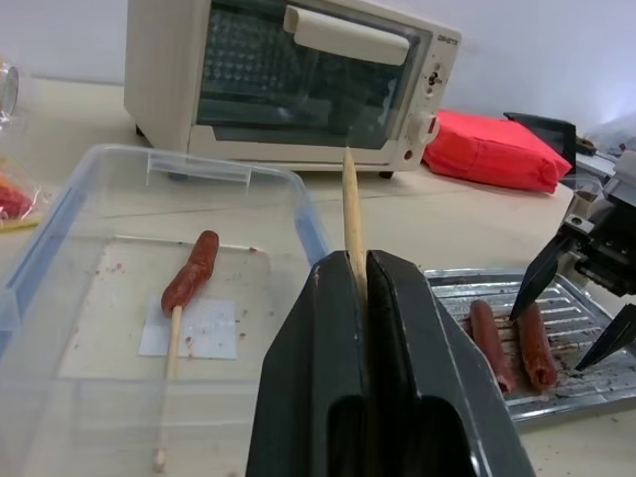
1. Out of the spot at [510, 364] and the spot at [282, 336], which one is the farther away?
The spot at [510, 364], it's more distant.
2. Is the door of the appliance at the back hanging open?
No, it's closed.
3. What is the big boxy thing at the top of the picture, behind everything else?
It's a white toaster oven with a dark glass door.
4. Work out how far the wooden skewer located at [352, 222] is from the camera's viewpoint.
Estimated at 11.3 centimetres.
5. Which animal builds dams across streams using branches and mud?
Beavers build dams out of branches and mud.
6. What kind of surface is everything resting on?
A cream-coloured tabletop.
